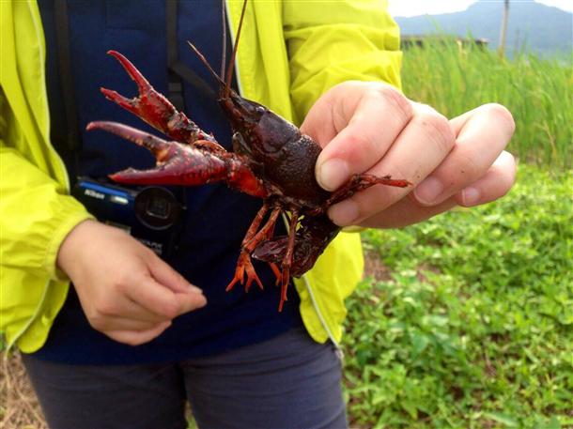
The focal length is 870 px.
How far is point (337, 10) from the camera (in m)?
0.708
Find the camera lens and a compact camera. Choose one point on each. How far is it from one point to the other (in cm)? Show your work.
Camera lens: pixel (156, 207), depth: about 71.2 cm
Compact camera: pixel (135, 211), depth: about 71.6 cm
Gap across the image: about 1.8 cm
Depth gap = 71.6 - 71.2 = 0.4 cm
Straight-line distance = sqrt(gap across the image^2 + depth gap^2) = sqrt(1.8^2 + 0.4^2) = 1.8 cm
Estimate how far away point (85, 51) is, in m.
0.718
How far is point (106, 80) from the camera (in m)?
0.726
